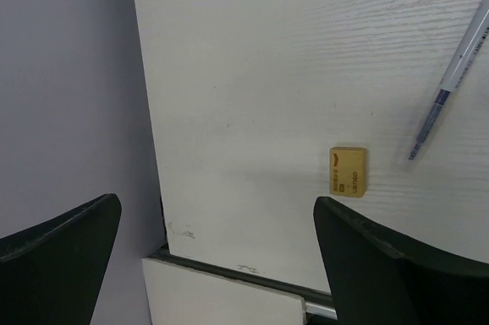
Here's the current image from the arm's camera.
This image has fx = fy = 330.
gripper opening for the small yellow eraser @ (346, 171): 0.02 meters
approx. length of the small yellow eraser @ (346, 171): 0.03 meters
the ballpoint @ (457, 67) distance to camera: 0.18 meters
